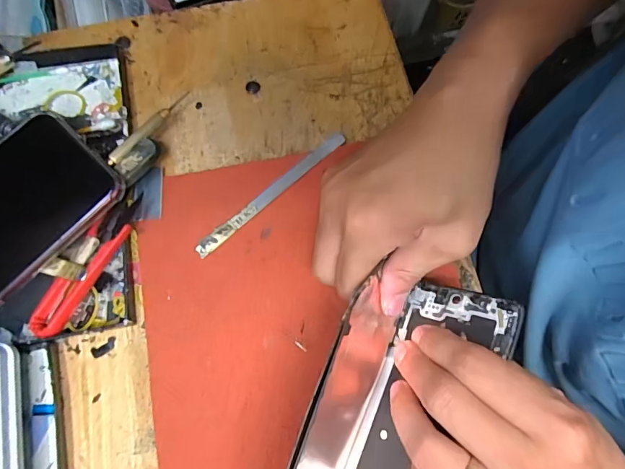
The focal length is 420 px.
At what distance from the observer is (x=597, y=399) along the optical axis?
28.1cm

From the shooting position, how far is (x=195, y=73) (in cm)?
31.4

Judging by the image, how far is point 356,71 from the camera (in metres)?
0.317

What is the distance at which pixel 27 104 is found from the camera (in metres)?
0.298

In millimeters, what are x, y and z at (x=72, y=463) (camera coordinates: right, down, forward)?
(-138, 132, 242)

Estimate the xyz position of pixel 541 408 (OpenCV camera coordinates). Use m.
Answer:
(0.098, 0.075, 0.180)

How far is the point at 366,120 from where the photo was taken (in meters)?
0.309

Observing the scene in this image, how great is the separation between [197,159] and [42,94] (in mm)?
121

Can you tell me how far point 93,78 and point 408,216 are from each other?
0.253 m

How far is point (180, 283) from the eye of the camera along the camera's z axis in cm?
26.7

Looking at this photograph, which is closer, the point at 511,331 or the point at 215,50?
the point at 511,331

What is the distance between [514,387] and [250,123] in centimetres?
23.4

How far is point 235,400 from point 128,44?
26.8 cm

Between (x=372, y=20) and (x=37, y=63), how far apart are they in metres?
0.249

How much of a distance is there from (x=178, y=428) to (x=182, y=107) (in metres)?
0.215

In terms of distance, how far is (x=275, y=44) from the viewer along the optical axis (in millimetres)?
323

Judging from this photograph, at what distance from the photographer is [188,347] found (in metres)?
0.260

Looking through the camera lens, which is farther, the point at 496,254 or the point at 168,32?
the point at 496,254

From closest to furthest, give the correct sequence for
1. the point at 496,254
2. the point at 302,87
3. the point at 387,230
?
the point at 387,230 < the point at 302,87 < the point at 496,254

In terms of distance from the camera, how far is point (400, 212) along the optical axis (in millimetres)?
198

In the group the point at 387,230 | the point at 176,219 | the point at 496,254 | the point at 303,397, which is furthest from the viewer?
the point at 496,254

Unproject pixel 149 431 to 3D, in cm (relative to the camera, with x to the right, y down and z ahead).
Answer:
(-9.7, 11.6, 24.9)

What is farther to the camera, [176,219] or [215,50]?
[215,50]
